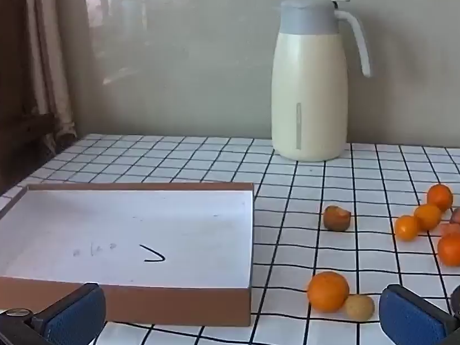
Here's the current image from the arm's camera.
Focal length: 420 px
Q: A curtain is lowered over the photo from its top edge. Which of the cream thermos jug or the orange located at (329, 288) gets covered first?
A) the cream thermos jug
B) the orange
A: A
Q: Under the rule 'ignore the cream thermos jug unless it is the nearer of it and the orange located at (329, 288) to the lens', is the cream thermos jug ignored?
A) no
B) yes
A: B
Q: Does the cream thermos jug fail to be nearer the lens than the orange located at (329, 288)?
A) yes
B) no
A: A
